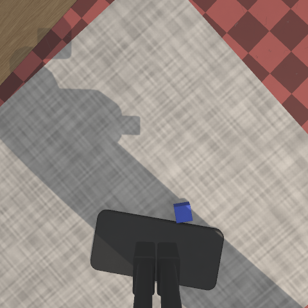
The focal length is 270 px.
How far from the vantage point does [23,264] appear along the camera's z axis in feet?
1.16

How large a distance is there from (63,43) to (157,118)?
0.504 feet

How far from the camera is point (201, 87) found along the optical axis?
1.116ft

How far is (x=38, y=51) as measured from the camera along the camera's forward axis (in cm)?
34.7

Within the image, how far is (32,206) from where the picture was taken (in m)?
0.35

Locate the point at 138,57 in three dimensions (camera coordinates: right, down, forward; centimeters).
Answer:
(-2.0, -12.1, 34.2)

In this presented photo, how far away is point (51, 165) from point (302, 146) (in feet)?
1.04

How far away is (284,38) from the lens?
336 mm

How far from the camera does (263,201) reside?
0.34 metres

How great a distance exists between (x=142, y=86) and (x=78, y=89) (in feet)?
0.27

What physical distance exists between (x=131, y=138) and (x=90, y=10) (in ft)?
0.56

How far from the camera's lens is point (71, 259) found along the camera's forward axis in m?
0.35

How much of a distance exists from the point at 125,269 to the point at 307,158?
26.4cm

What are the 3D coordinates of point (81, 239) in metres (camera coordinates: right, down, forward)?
(-0.093, 0.110, 0.350)

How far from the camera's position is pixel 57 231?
1.151ft

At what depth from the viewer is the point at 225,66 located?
0.34 meters

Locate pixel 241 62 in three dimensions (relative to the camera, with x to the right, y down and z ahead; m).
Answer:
(0.108, -0.113, 0.338)
